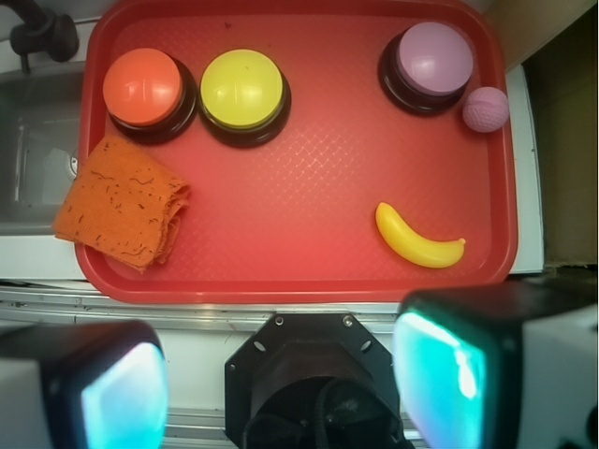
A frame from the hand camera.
Q1. From where the camera is, is the spot at (223, 15) the more distant one compared to the spot at (93, 226)?
A1. Yes.

Q2. Say whether the banana at (418, 240) is located less than 400 millimetres from the camera that shot this.
A2. Yes.

Q3. Let me know the depth of the spot at (371, 301).
A3. 302 millimetres.

Q4. how far away is the spot at (560, 144) from the camera in this shot
A4. 296 millimetres.

Q5. How far is the spot at (328, 242) from me, looking through this camera?
A5. 313 millimetres.

Q6. how far away is the spot at (241, 59) from the camera in this shot
A6. 280 millimetres.

Q7. Depth of the spot at (229, 206) from the viewer?
A7. 311 millimetres.

